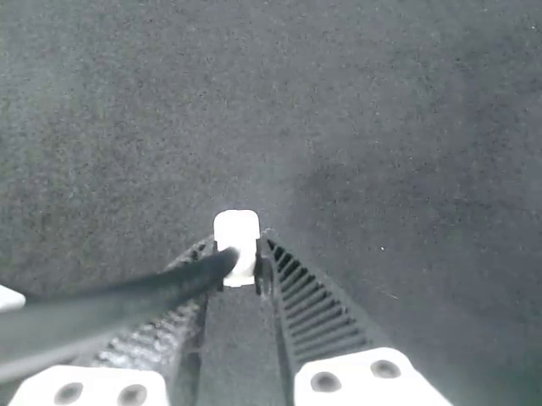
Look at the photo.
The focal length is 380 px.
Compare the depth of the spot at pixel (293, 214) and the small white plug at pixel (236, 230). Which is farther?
spot at pixel (293, 214)
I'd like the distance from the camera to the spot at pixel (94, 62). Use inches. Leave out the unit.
8.1
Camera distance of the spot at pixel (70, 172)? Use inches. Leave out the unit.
7.7
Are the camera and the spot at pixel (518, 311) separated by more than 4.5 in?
yes
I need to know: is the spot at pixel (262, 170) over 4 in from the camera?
yes
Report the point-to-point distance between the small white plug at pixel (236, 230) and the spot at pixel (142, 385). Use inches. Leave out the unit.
2.4
